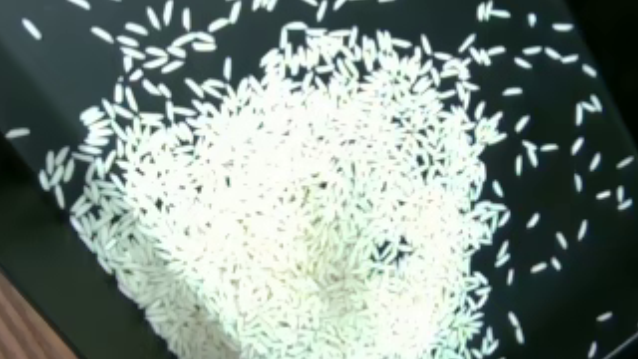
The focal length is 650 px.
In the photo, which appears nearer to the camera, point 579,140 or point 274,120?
point 274,120

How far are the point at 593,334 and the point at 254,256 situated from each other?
0.425ft

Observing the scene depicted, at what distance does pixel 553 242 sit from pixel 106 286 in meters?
0.148

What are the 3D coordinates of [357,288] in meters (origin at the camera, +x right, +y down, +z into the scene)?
(0.013, 0.035, 0.209)

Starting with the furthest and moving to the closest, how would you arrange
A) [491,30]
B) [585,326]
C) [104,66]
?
[585,326], [491,30], [104,66]

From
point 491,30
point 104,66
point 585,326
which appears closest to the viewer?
point 104,66

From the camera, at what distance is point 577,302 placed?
22.9cm

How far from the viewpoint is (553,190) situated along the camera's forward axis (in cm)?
21.9

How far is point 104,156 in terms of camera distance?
18.9 centimetres

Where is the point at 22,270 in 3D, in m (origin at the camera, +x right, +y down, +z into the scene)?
(-0.072, 0.022, 0.157)

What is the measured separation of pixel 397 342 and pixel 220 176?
82mm

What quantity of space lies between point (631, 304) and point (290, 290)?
5.07 inches

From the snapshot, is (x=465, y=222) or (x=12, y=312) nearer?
(x=12, y=312)

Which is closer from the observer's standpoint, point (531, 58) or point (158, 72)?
point (158, 72)

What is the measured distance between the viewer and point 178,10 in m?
0.186

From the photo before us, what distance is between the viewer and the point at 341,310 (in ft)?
0.687

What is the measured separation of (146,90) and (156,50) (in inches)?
0.46

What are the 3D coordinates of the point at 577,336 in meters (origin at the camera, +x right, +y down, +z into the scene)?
(0.094, 0.057, 0.231)

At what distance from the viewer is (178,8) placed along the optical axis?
0.187m

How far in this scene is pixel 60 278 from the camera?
0.177 metres

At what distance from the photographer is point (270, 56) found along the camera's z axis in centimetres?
19.3

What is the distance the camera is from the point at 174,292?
0.197 metres

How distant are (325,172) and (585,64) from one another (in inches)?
3.71
